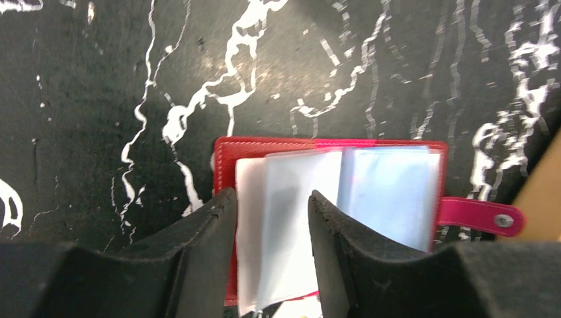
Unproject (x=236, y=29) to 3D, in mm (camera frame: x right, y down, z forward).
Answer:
(-21, -70, 151)

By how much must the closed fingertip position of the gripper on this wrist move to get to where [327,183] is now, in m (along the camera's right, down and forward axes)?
(0.033, -0.005, 0.023)

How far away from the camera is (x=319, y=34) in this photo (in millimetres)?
163

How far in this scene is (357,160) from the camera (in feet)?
0.563

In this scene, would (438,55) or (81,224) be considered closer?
(81,224)

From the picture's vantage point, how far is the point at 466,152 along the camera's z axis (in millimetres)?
208

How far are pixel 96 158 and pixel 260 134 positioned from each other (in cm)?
8.6

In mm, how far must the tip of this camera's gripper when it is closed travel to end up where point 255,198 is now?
13

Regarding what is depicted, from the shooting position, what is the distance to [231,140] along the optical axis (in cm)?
16.1

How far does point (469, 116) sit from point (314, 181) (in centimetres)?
12.8

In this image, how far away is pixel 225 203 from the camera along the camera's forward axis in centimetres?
12.3

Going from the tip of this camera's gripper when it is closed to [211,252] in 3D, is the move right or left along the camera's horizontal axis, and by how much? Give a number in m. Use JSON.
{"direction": "left", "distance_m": 0.019}

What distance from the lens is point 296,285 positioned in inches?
7.09

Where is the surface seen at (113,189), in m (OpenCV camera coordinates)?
(-0.085, 0.015, 0.149)

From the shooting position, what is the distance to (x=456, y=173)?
0.209 metres

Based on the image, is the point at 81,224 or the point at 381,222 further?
the point at 381,222

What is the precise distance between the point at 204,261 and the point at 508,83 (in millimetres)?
242

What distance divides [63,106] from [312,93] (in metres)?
0.129

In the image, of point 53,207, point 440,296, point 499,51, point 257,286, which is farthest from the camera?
point 499,51

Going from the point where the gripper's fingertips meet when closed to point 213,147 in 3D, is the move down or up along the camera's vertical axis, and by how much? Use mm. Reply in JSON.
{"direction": "up", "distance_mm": 26}

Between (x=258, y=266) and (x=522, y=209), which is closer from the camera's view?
(x=258, y=266)

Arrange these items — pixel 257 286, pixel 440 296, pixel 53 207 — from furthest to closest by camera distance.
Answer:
pixel 257 286 > pixel 53 207 > pixel 440 296

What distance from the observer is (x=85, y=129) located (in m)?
0.141

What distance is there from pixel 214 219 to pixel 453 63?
0.618 feet

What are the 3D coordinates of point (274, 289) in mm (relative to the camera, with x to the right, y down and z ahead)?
(-1, 78, 174)

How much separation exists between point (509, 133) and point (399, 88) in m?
0.107

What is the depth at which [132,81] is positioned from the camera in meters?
0.142
